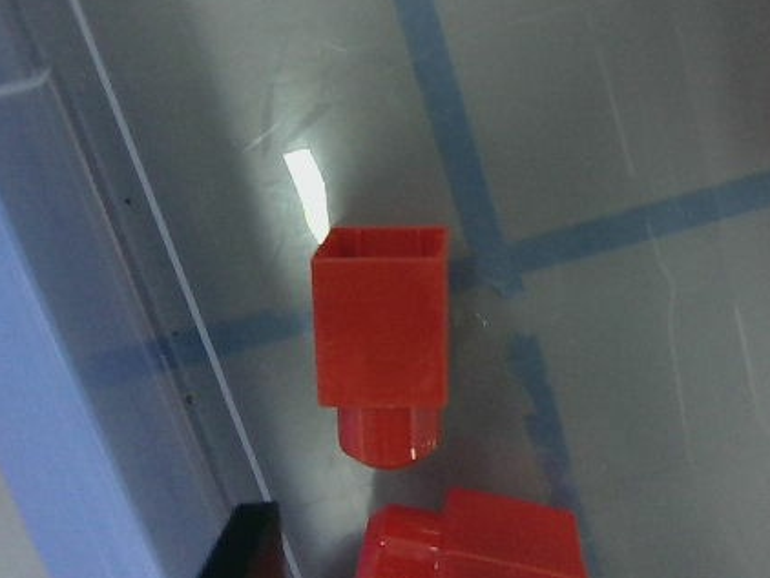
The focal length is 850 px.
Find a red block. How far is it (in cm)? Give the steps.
Pixel: (473, 567)
Endpoints: (358, 569), (584, 569)
Span in the image = 584 - 358 = 226 px
Physical span ~ 5.8 cm
Depth = focal length * physical span / span in the image = 850 * 5.8 / 226 = 21.8 cm
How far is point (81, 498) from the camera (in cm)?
19.3
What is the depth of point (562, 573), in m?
0.211
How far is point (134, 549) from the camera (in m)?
0.207
